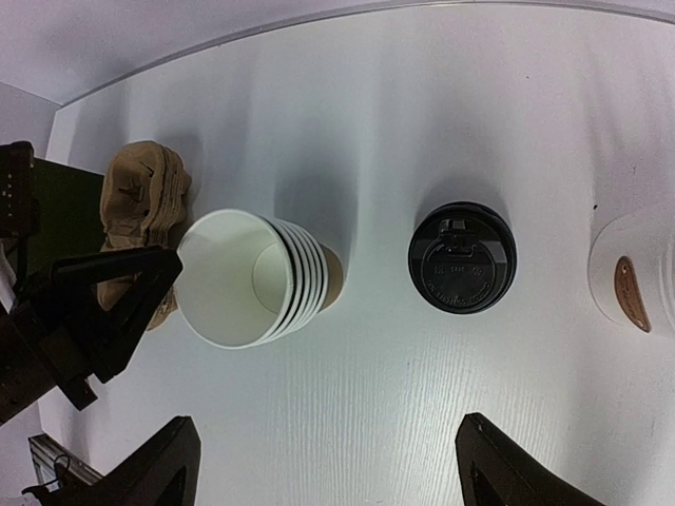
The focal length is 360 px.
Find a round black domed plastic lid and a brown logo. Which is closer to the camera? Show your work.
Round black domed plastic lid: pixel (462, 247), depth ≈ 26.9 cm
Brown logo: pixel (627, 289), depth ≈ 19.6 cm
Comparison: 19.6 < 26.9
Answer: brown logo
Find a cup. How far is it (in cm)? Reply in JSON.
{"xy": [224, 294], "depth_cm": 25.4}
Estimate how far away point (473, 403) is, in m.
0.304
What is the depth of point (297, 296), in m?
0.227
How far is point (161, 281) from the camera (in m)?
0.206
